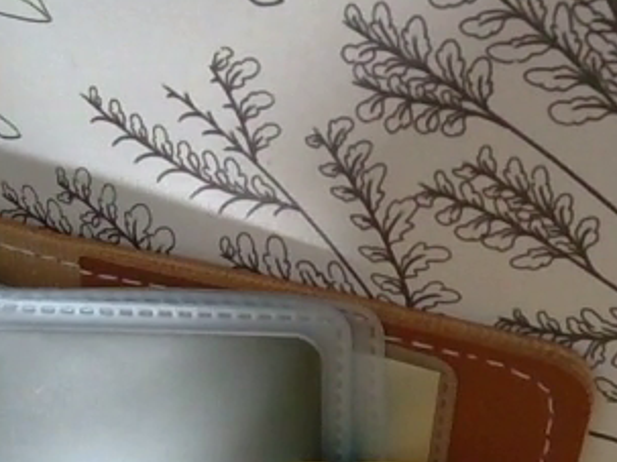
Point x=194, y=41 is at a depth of 8.1cm.
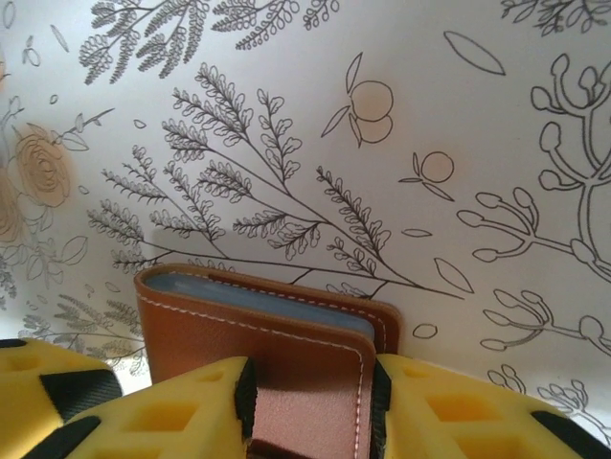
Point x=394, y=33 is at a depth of 7.6cm.
